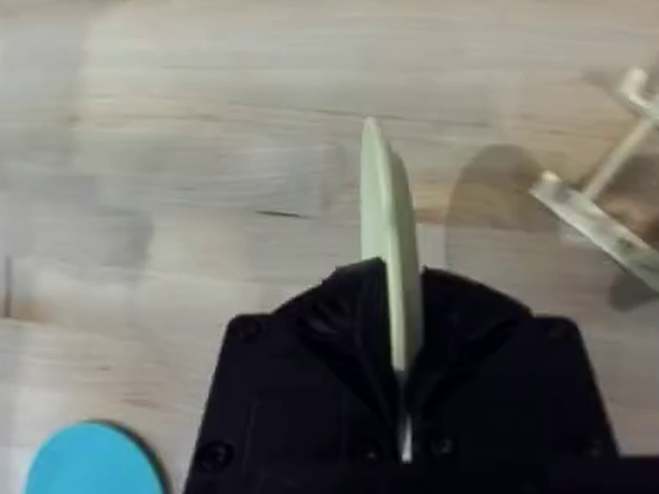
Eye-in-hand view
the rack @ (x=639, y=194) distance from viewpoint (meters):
0.309
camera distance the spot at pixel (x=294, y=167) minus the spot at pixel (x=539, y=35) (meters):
0.057
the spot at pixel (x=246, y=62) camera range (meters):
0.401
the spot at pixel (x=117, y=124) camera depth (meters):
0.438
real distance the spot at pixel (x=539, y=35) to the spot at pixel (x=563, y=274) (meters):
0.135
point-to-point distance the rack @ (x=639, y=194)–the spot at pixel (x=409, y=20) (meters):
0.166
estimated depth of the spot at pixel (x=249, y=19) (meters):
0.400
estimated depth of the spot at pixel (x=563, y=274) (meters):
0.324
